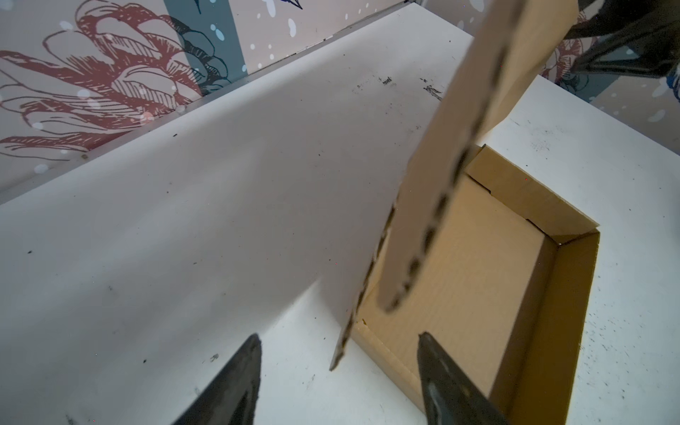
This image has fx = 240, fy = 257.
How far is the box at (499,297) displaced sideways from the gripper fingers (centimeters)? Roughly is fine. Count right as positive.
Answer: 19
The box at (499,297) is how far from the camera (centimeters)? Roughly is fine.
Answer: 28
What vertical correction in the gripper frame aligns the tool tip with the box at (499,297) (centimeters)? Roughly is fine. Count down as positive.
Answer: 12
